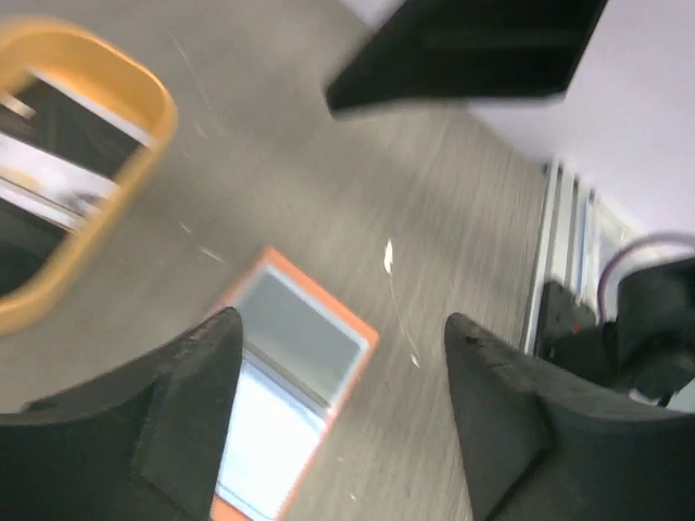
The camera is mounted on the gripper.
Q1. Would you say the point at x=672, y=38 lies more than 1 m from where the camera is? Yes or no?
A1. No

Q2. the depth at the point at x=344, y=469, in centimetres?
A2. 29.6 cm, roughly.

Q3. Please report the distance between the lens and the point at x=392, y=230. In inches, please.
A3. I'd estimate 16.3 in.

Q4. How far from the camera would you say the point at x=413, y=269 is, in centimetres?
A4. 40.5 cm or so.

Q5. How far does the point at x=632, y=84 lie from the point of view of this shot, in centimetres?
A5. I'd say 52.3 cm.

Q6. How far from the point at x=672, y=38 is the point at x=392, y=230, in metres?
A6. It's about 0.366 m.

